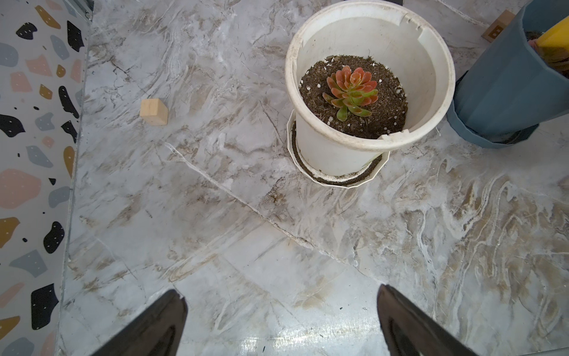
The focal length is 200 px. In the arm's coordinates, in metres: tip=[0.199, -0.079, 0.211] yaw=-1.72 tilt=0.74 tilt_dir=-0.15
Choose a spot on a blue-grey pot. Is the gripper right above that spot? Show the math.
Blue-grey pot: at (505, 92)
Where the gripper would land: (281, 262)
Gap right in the image ≈ 0.282 m
Gap up in the image ≈ 0.196 m
Image right, in the arm's axes = (cos(yaw), sin(yaw)) = (cos(-1.72), sin(-1.72)) = (-0.149, -0.989)
Image up, in the arm's axes = (-sin(yaw), cos(yaw)) = (0.989, -0.149)
Move = gap right × image right + gap up × image up = 0.282 × (-0.149, -0.989) + 0.196 × (0.989, -0.149) = (0.152, -0.308) m
Goal = tip + move = (0.199, -0.079) + (0.152, -0.308) = (0.351, -0.387) m
Distance to move = √(0.152² + (-0.308)²) = 0.343 m
Lined up (within 0.02 m)? 0.343 ≥ 0.02, so no
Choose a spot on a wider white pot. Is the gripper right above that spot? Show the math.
Wider white pot: at (290, 92)
Where the gripper would land: (281, 262)
Gap right in the image ≈ 0.010 m
Gap up in the image ≈ 0.158 m
Image right, in the arm's axes = (cos(yaw), sin(yaw)) = (cos(-1.72), sin(-1.72)) = (-0.149, -0.989)
Image up, in the arm's axes = (-sin(yaw), cos(yaw)) = (0.989, -0.149)
Move = gap right × image right + gap up × image up = 0.010 × (-0.149, -0.989) + 0.158 × (0.989, -0.149) = (0.155, -0.033) m
Goal = tip + move = (0.199, -0.079) + (0.155, -0.033) = (0.354, -0.112) m
Distance to move = √(0.155² + (-0.033)²) = 0.158 m
Lined up (within 0.02 m)? 0.158 ≥ 0.02, so no
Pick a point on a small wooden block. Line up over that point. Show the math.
Small wooden block: at (154, 111)
Where the gripper would land: (281, 262)
Gap right in the image ≈ -0.208 m
Gap up in the image ≈ 0.219 m
Image right, in the arm's axes = (cos(yaw), sin(yaw)) = (cos(-1.72), sin(-1.72)) = (-0.149, -0.989)
Image up, in the arm's axes = (-sin(yaw), cos(yaw)) = (0.989, -0.149)
Move = gap right × image right + gap up × image up = -0.208 × (-0.149, -0.989) + 0.219 × (0.989, -0.149) = (0.248, 0.173) m
Goal = tip + move = (0.199, -0.079) + (0.248, 0.173) = (0.447, 0.094) m
Distance to move = √(0.248² + 0.173²) = 0.302 m
Lined up before the move (within 0.02 m)? 0.302 ≥ 0.02, so no
